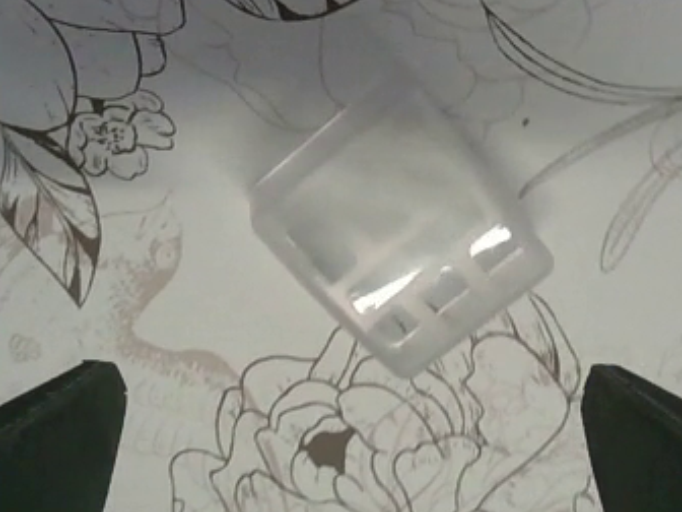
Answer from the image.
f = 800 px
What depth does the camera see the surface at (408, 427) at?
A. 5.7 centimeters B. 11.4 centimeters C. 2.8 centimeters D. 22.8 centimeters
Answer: D
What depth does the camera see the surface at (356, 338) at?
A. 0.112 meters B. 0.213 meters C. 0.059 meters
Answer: B
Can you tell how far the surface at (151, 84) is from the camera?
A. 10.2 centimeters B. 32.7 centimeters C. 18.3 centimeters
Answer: C
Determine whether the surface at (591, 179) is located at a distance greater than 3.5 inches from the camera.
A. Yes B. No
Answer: A
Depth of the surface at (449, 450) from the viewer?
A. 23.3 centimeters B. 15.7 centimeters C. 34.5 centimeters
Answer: A
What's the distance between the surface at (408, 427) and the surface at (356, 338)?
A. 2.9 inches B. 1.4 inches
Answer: B
